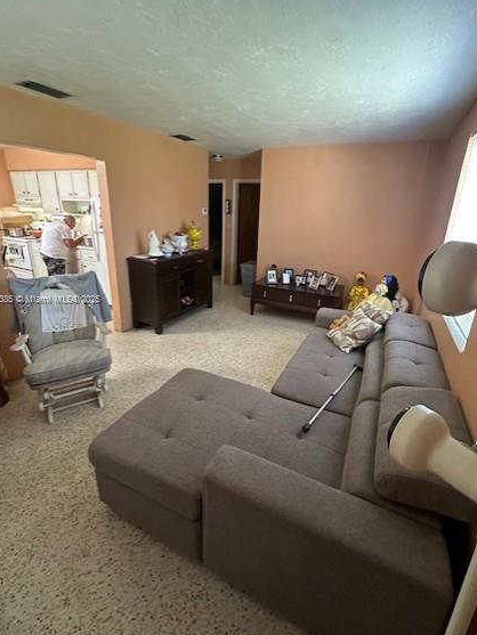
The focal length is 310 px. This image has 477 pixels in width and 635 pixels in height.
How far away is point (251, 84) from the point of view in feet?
6.50

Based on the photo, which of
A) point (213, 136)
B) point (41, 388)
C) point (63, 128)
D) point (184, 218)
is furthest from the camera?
point (184, 218)

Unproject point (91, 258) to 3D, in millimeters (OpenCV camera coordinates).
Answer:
(-1937, -802, 4147)

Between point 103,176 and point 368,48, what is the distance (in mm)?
2669

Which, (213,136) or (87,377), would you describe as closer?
(87,377)

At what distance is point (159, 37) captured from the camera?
144 cm

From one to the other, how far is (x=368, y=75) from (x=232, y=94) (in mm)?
925

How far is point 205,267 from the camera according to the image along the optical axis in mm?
4403

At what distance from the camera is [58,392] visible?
2510 mm

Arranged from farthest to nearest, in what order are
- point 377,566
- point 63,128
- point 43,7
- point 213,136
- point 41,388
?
point 213,136
point 63,128
point 41,388
point 43,7
point 377,566

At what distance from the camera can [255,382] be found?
9.23 ft

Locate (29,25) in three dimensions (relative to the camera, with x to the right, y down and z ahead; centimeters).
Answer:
(-97, -136, 139)

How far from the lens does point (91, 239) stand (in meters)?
4.04

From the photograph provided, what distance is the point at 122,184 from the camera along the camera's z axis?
337 cm

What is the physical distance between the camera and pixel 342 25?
1284 millimetres

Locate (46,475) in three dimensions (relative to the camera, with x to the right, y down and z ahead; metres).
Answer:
(-1.11, 0.91, 1.89)

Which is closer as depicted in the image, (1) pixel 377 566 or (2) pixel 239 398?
(1) pixel 377 566

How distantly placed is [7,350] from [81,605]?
2088 millimetres

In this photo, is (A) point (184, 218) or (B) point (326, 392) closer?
(B) point (326, 392)

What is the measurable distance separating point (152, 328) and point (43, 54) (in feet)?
9.02

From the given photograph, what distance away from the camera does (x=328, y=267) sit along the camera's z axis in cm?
433

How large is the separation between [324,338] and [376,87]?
6.11 feet

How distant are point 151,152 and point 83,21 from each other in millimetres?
2402
